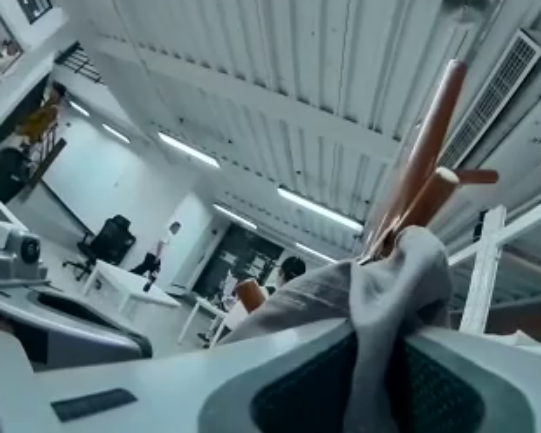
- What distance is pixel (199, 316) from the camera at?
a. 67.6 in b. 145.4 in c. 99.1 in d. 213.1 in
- d. 213.1 in
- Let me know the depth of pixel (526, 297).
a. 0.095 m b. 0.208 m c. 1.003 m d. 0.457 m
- c. 1.003 m
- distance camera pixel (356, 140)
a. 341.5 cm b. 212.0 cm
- b. 212.0 cm
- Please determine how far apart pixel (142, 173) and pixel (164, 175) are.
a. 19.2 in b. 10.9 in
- a. 19.2 in
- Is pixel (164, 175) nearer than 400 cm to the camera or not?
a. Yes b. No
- b. No
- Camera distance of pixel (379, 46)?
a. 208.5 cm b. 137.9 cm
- b. 137.9 cm
